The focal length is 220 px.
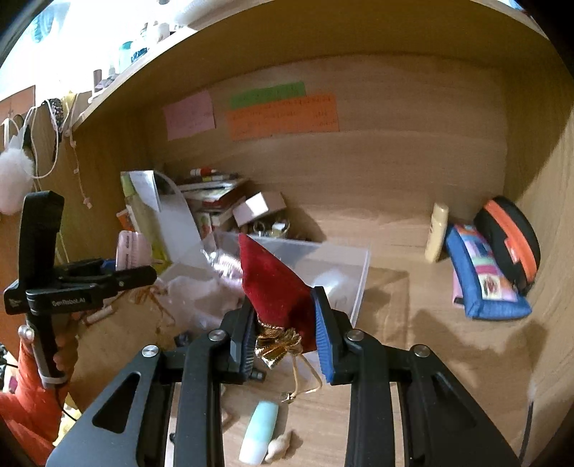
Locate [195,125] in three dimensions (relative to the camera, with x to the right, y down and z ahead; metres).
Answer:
(-0.188, -0.242, 0.405)

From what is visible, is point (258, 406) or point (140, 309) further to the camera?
point (140, 309)

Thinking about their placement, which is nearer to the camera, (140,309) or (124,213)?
(140,309)

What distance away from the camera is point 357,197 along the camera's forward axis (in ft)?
1.225

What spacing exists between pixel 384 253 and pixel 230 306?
0.280m

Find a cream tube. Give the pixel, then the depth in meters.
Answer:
[438,232], 0.292 meters

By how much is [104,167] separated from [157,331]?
0.380 metres

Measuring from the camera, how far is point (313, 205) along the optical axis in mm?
412

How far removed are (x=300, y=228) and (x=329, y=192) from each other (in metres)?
0.099

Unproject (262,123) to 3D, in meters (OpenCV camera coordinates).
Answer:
(-0.038, -0.208, 0.363)

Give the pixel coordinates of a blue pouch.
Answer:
(481,273)

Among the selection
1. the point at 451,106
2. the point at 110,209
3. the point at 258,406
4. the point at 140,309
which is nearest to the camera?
the point at 258,406

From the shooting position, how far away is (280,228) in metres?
0.386

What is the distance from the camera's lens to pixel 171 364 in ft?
0.207

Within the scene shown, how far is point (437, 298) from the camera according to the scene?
260mm

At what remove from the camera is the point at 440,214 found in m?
0.280

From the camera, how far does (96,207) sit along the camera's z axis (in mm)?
357

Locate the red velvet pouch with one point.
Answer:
[276,291]

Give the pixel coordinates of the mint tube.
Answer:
(259,433)

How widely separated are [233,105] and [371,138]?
0.258 m

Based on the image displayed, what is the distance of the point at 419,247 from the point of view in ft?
1.204
